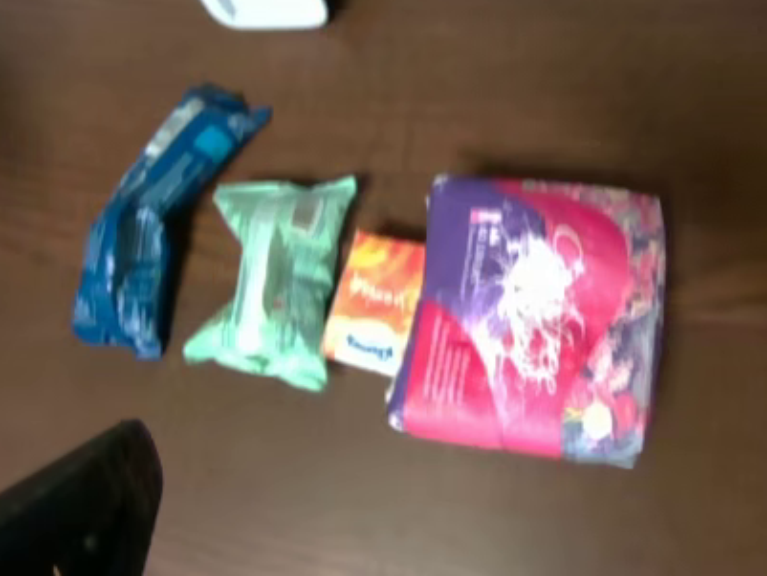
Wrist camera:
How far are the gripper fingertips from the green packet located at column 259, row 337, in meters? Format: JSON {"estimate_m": 0.257}
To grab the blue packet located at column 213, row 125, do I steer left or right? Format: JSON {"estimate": "left"}
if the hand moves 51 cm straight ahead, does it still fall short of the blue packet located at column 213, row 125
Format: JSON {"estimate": false}
